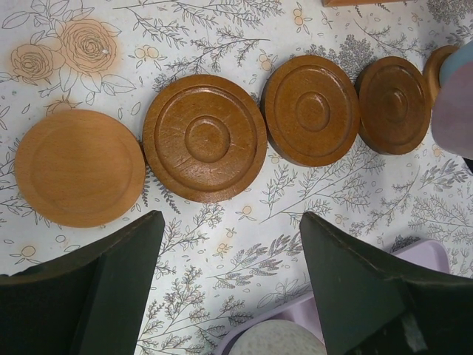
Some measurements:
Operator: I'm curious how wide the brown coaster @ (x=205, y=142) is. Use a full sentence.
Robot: The estimated width of the brown coaster @ (x=205, y=142) is 10.7 cm.
